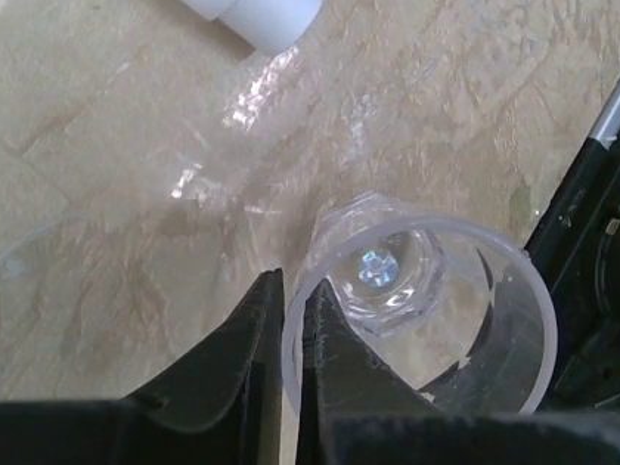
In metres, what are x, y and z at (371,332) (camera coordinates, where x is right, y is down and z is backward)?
(0.021, 0.034, -0.201)

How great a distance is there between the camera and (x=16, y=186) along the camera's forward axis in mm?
160

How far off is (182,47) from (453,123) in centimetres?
10.4

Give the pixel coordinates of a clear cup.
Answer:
[510,337]

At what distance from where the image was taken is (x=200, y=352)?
0.097 metres

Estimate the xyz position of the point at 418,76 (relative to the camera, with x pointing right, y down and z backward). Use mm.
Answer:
(39, -57, -204)

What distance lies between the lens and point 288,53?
183mm

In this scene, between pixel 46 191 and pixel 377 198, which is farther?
pixel 377 198

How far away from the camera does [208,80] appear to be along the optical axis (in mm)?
175

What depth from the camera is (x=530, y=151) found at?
23.2cm

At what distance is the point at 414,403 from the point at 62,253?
4.97 inches

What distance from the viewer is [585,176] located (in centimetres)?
24.1

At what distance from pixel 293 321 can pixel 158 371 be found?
90mm

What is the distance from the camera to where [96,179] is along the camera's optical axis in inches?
6.60

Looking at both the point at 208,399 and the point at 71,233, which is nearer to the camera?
the point at 208,399

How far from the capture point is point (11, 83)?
0.154 metres

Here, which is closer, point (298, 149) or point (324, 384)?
point (324, 384)
